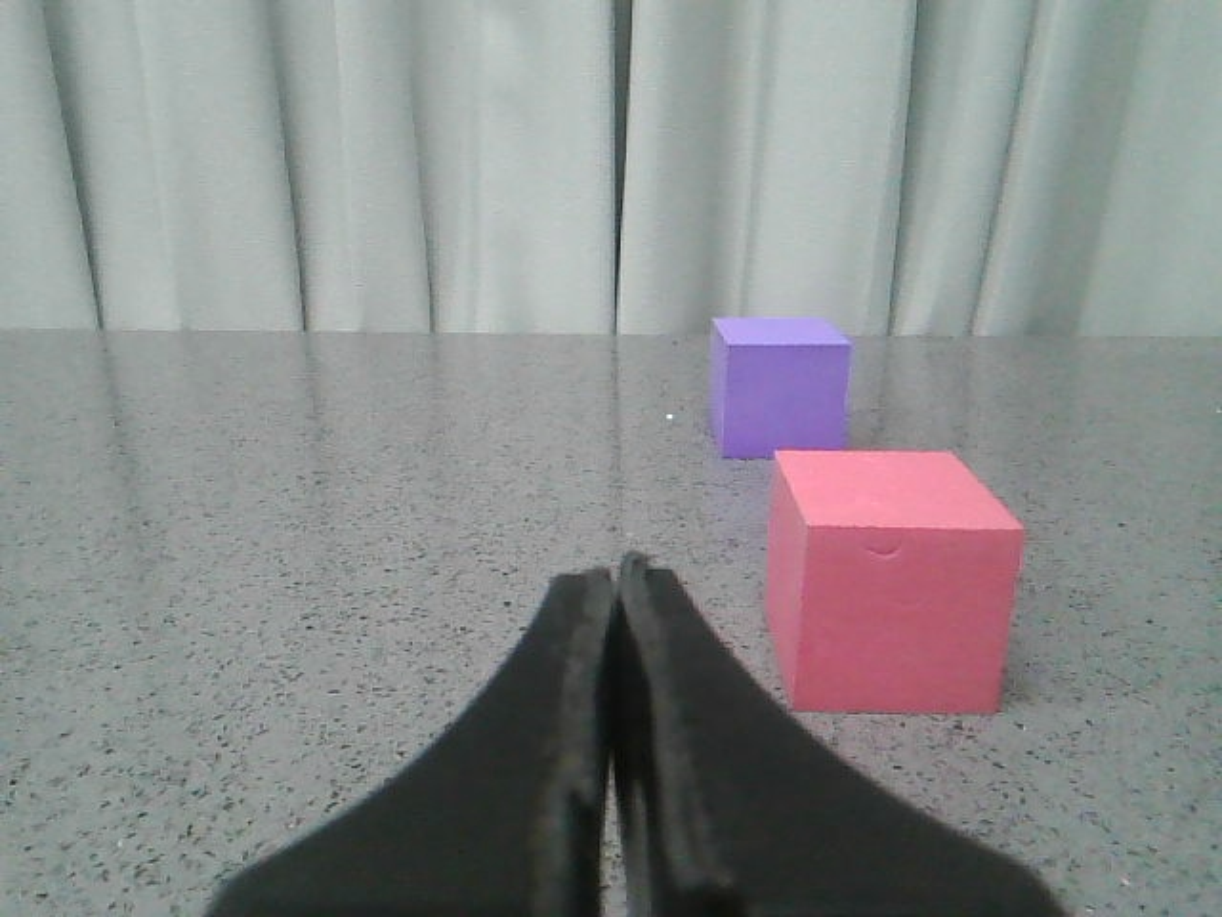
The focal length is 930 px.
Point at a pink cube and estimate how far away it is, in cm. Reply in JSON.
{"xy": [892, 549], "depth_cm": 25.7}
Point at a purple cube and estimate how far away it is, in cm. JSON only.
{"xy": [778, 371], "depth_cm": 45.6}
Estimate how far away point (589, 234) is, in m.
0.699
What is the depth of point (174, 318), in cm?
72.0
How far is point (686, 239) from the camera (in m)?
0.706
